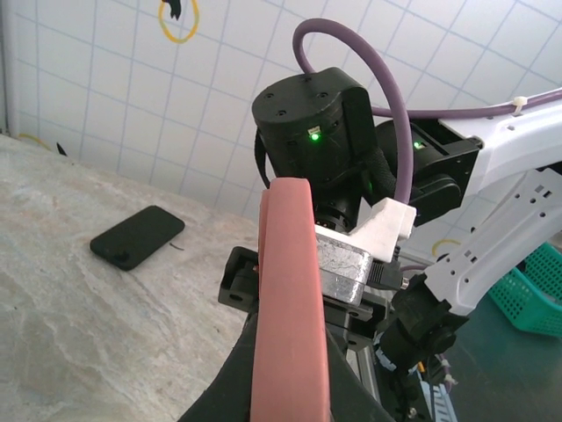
A string stretched from pixel (66, 61) to pixel (111, 236) would measure 35.2 cm.
In this image, the depth of pixel (147, 251) is roughly 51.1 cm.
In camera coordinates, pixel (215, 277) has a depth of 53.3 cm.
